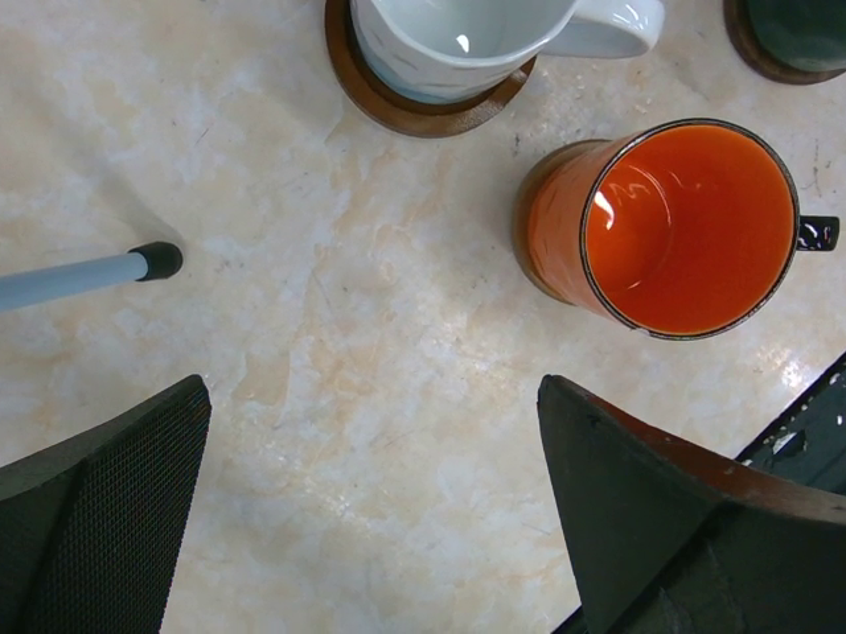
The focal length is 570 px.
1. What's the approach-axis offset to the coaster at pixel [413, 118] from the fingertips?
7.3 inches
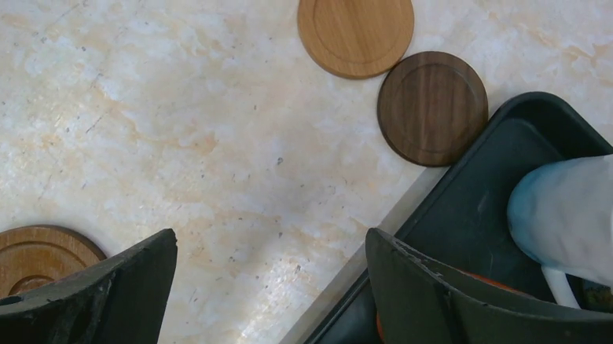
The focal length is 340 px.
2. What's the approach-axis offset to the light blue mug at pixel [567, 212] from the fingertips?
1.9 inches
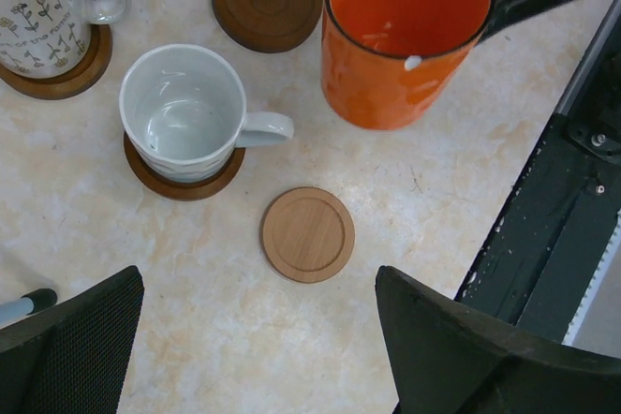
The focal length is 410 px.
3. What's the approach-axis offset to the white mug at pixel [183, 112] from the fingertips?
9.2 inches
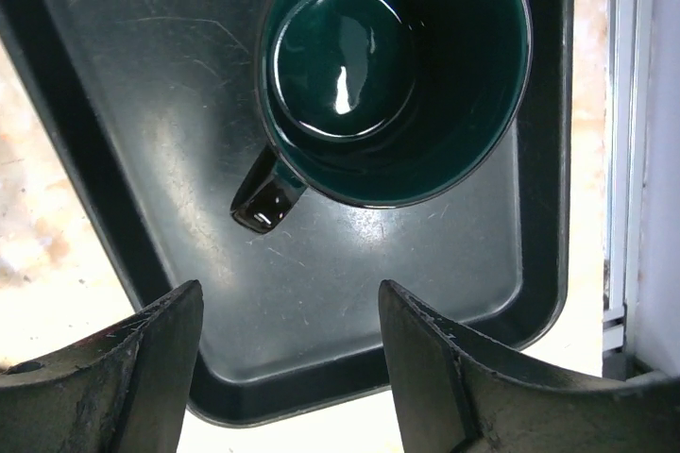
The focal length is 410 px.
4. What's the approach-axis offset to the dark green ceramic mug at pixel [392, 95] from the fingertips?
4.1 inches
